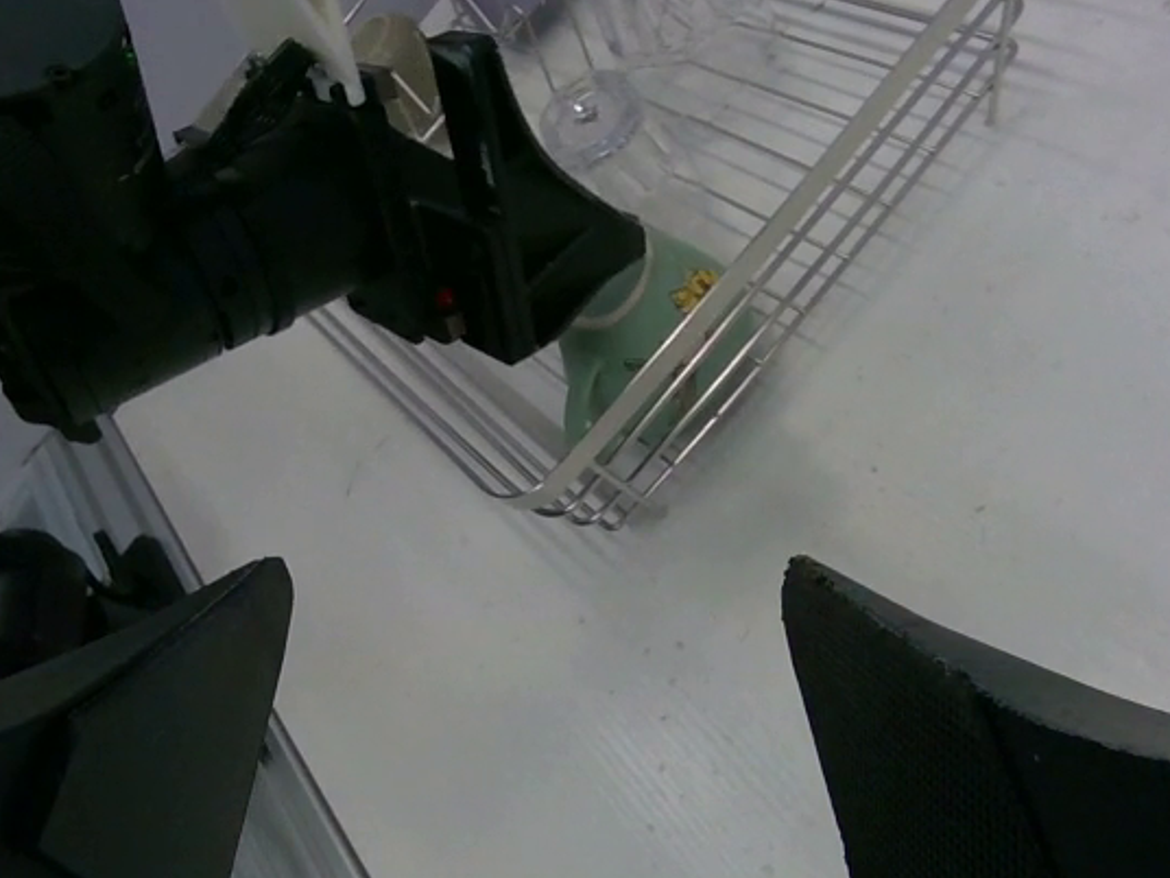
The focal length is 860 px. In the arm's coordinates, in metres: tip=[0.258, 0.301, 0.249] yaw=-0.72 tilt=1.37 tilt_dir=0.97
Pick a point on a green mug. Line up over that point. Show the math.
Green mug: at (649, 298)
Spot straight below the gripper: (842, 736)
Error right in the picture ≈ -0.032 m
Error up in the picture ≈ 0.161 m
Picture right, in the arm's axes = (cos(yaw), sin(yaw)) = (cos(-0.72), sin(-0.72)) = (0.752, -0.659)
Picture up, in the arm's axes = (-sin(yaw), cos(yaw)) = (0.659, 0.752)
Move = error right * picture right + error up * picture up = -0.032 * (0.752, -0.659) + 0.161 * (0.659, 0.752) = (0.082, 0.142) m
Target = tip + move = (0.258, 0.301) + (0.082, 0.142) = (0.340, 0.443) m
Distance to move = sqrt(0.082^2 + 0.142^2) = 0.164 m
Lined up already (within 0.02 m)? 0.164 >= 0.02, so no
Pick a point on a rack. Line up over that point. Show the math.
Rack: at (898, 79)
Spot straight below the gripper: (842, 736)
Error right in the picture ≈ 0.075 m
Error up in the picture ≈ 0.196 m
Picture right, in the arm's axes = (cos(yaw), sin(yaw)) = (cos(-0.72), sin(-0.72)) = (0.752, -0.659)
Picture up, in the arm's axes = (-sin(yaw), cos(yaw)) = (0.659, 0.752)
Move = error right * picture right + error up * picture up = 0.075 * (0.752, -0.659) + 0.196 * (0.659, 0.752) = (0.186, 0.098) m
Target = tip + move = (0.258, 0.301) + (0.186, 0.098) = (0.444, 0.399) m
Distance to move = sqrt(0.186^2 + 0.098^2) = 0.210 m
Lined up already (within 0.02 m)? 0.210 >= 0.02, so no
